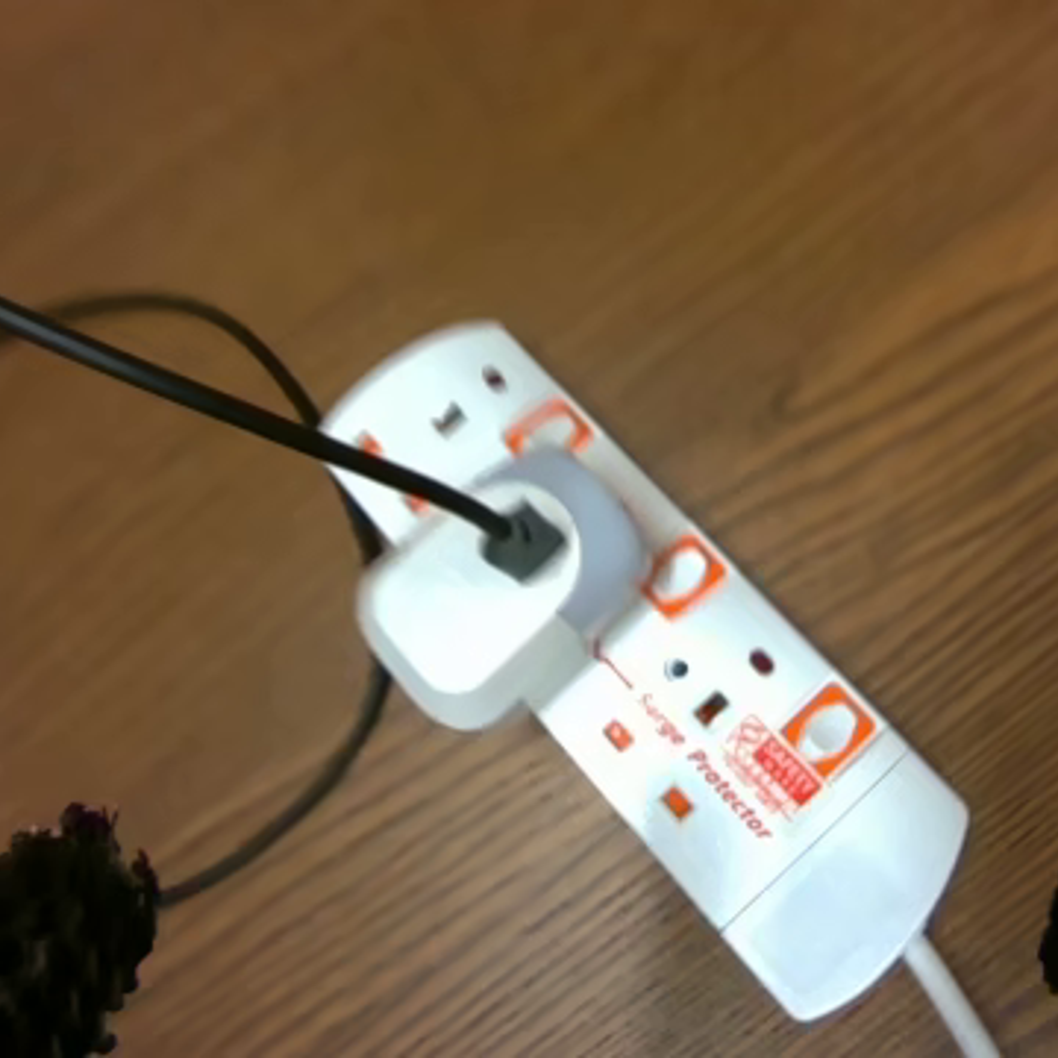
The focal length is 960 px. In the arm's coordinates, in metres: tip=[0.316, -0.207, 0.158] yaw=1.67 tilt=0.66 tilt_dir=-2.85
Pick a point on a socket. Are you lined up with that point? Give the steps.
Socket: at (777, 792)
Going straight down, the gripper lands at: (702, 791)
Gap right in the image ≈ 0.018 m
Gap up in the image ≈ 0.000 m
Image right, in the arm's axes = (cos(yaw), sin(yaw)) = (cos(1.67), sin(1.67)) = (-0.099, 0.995)
Image up, in the arm's axes = (-sin(yaw), cos(yaw)) = (-0.995, -0.099)
Move = gap right × image right + gap up × image up = 0.018 × (-0.099, 0.995) + 0.000 × (-0.995, -0.099) = (-0.002, 0.018) m
Target = tip + move = (0.316, -0.207) + (-0.002, 0.018) = (0.314, -0.189) m
Length of the move = √((-0.002)² + 0.018²) = 0.018 m
Lined up (within 0.02 m)? 0.018 < 0.02, so yes
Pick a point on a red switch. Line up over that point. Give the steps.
Red switch: at (686, 574)
Going straight down, the gripper lands at: (702, 791)
Gap right in the image ≈ -0.004 m
Gap up in the image ≈ 0.056 m
Image right, in the arm's axes = (cos(yaw), sin(yaw)) = (cos(1.67), sin(1.67)) = (-0.099, 0.995)
Image up, in the arm's axes = (-sin(yaw), cos(yaw)) = (-0.995, -0.099)
Move = gap right × image right + gap up × image up = -0.004 × (-0.099, 0.995) + 0.056 × (-0.995, -0.099) = (-0.055, -0.010) m
Target = tip + move = (0.316, -0.207) + (-0.055, -0.010) = (0.261, -0.217) m
Length of the move = √((-0.055)² + (-0.010)²) = 0.056 m
Lined up before the move (within 0.02 m)? 0.056 ≥ 0.02, so no
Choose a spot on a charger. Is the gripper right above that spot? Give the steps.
Charger: at (95, 351)
Going straight down, the gripper lands at: (702, 791)
Gap right in the image ≈ -0.089 m
Gap up in the image ≈ 0.074 m
Image right, in the arm's axes = (cos(yaw), sin(yaw)) = (cos(1.67), sin(1.67)) = (-0.099, 0.995)
Image up, in the arm's axes = (-sin(yaw), cos(yaw)) = (-0.995, -0.099)
Move = gap right × image right + gap up × image up = -0.089 × (-0.099, 0.995) + 0.074 × (-0.995, -0.099) = (-0.065, -0.096) m
Target = tip + move = (0.316, -0.207) + (-0.065, -0.096) = (0.251, -0.303) m
Length of the move = √((-0.065)² + (-0.096)²) = 0.116 m
Lined up (within 0.02 m)? 0.116 ≥ 0.02, so no
